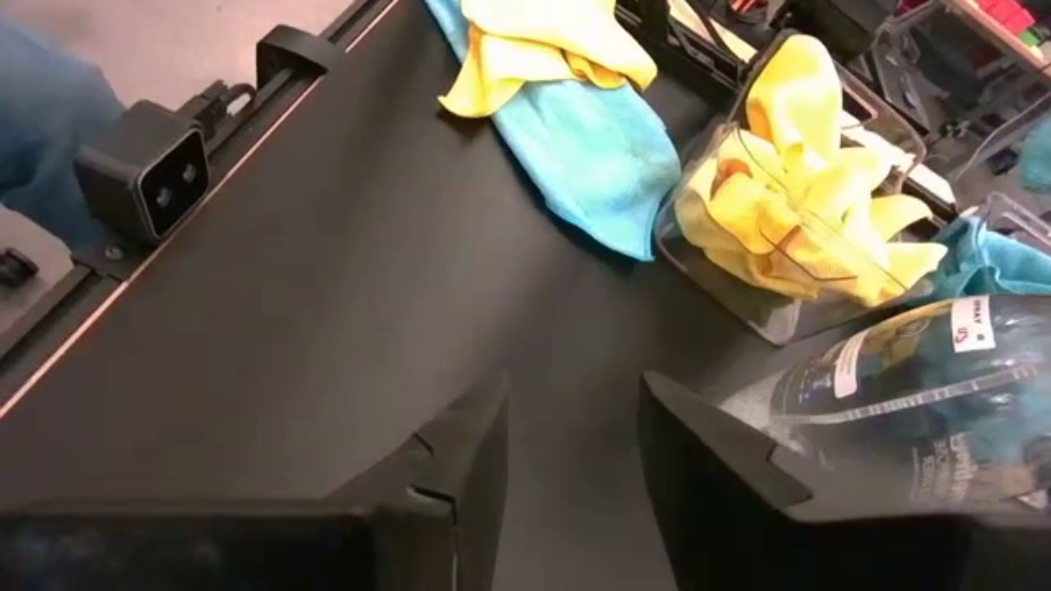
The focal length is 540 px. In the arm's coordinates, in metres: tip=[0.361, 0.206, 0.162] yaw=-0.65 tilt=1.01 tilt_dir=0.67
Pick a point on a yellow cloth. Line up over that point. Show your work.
Yellow cloth: at (542, 40)
Going straight down, the gripper lands at: (414, 537)
Offset right in the picture ≈ 0.045 m
Offset up in the picture ≈ 0.359 m
Picture right, in the arm's axes = (cos(yaw), sin(yaw)) = (cos(-0.65), sin(-0.65)) = (0.796, -0.605)
Picture up, in the arm's axes = (-sin(yaw), cos(yaw)) = (0.605, 0.796)
Move = offset right * picture right + offset up * picture up = 0.045 * (0.796, -0.605) + 0.359 * (0.605, 0.796) = (0.253, 0.259) m
Target = tip + move = (0.361, 0.206) + (0.253, 0.259) = (0.614, 0.465) m
Distance to move = sqrt(0.253^2 + 0.259^2) = 0.362 m
Lined up to begin with (within 0.02 m)? 0.362 >= 0.02, so no
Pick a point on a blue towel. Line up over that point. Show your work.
Blue towel: at (585, 137)
Going straight down, the gripper lands at: (414, 537)
Offset right in the picture ≈ 0.093 m
Offset up in the picture ≈ 0.297 m
Picture right, in the arm's axes = (cos(yaw), sin(yaw)) = (cos(-0.65), sin(-0.65)) = (0.796, -0.605)
Picture up, in the arm's axes = (-sin(yaw), cos(yaw)) = (0.605, 0.796)
Move = offset right * picture right + offset up * picture up = 0.093 * (0.796, -0.605) + 0.297 * (0.605, 0.796) = (0.254, 0.180) m
Target = tip + move = (0.361, 0.206) + (0.254, 0.180) = (0.615, 0.386) m
Distance to move = sqrt(0.254^2 + 0.180^2) = 0.311 m
Lined up to begin with (within 0.02 m)? 0.311 >= 0.02, so no
